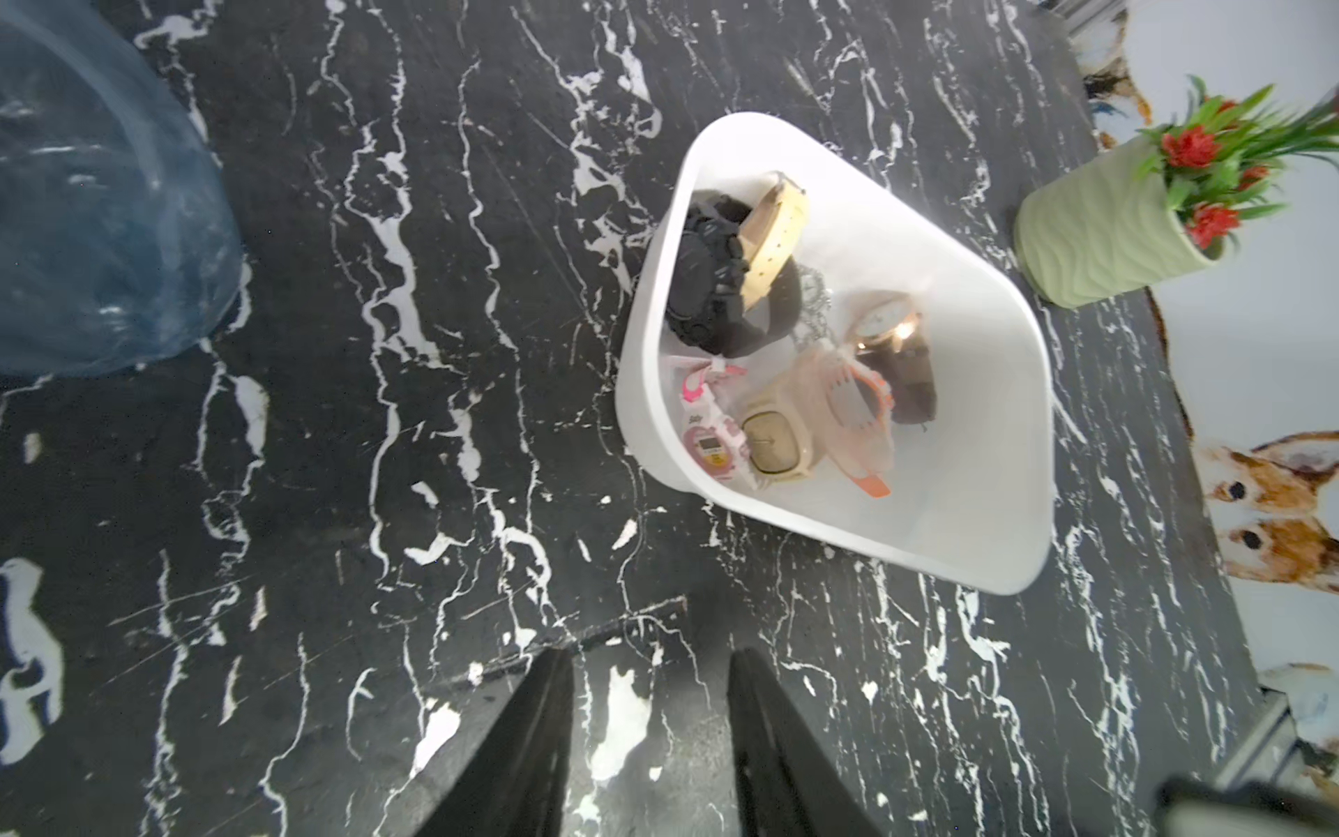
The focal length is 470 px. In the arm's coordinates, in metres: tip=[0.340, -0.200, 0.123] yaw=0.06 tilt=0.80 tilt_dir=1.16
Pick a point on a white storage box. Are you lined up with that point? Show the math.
White storage box: at (959, 524)
Going straight down, the gripper lands at: (542, 596)
Offset right in the picture ≈ 0.237 m
Offset up in the picture ≈ 0.025 m
Picture right, in the arm's axes = (cos(yaw), sin(yaw)) = (cos(0.06), sin(0.06)) = (0.998, 0.060)
Picture up, in the arm's axes = (-sin(yaw), cos(yaw)) = (-0.060, 0.998)
Move = offset right · picture right + offset up · picture up = 0.237 · (0.998, 0.060) + 0.025 · (-0.060, 0.998) = (0.235, 0.039) m
New position = tip + move = (0.340, -0.200) + (0.235, 0.039) = (0.575, -0.161) m
Length of the move = √(0.235² + 0.039²) = 0.238 m
Lined up (within 0.02 m)? 0.238 ≥ 0.02, so no
